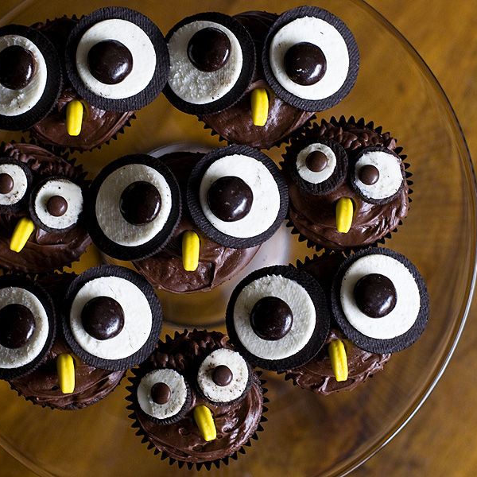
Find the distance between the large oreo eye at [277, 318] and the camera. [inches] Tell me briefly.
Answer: Looks like 13.0 inches.
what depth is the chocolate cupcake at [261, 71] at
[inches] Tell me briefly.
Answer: Somewhere near 14.0 inches.
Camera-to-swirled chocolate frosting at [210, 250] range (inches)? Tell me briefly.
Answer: About 14.2 inches from the camera.
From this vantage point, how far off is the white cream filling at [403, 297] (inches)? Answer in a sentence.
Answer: The depth is 13.5 inches.
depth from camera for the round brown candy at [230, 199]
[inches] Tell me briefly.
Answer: Depth: 13.0 inches.
